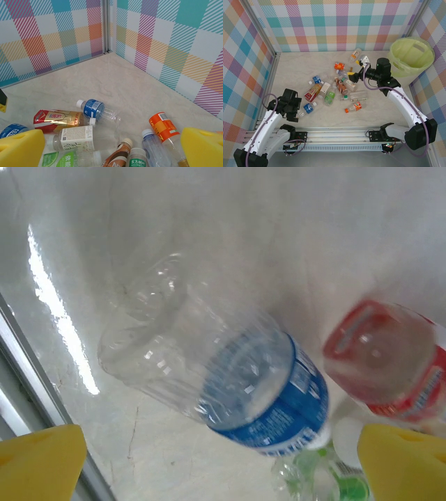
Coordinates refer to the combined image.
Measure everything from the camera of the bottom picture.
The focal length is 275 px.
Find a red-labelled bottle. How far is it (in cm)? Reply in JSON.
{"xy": [390, 369], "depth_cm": 15.5}
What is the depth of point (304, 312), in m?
0.181
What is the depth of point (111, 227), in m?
0.125
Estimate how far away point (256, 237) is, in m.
0.146
